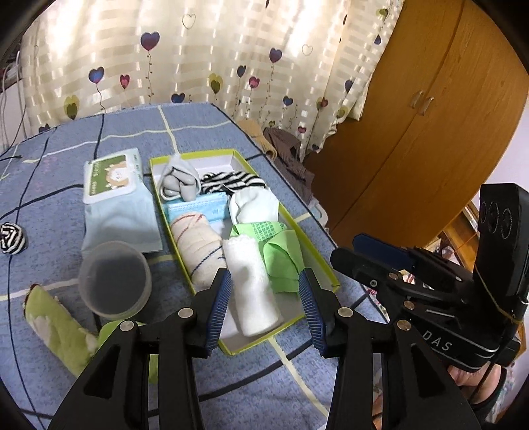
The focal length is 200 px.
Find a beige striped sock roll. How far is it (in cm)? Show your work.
Location: (198, 241)
Endpoints: (181, 257), (222, 239)
Span in the image = sqrt((222 - 181)**2 + (257 - 239)**2) = 45 px
Actual span ~ 4.5 cm
Distance = focal length * actual span / span in the image = 200 * 4.5 / 45 = 20.0 cm
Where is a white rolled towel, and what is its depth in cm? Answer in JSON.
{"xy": [255, 291], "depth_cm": 18.9}
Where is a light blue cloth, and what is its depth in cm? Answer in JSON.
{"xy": [254, 205], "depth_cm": 24.5}
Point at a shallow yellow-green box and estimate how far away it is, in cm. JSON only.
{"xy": [159, 198], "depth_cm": 22.5}
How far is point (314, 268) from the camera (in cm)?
25.1
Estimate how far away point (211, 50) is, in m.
0.455
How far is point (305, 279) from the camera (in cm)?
10.8
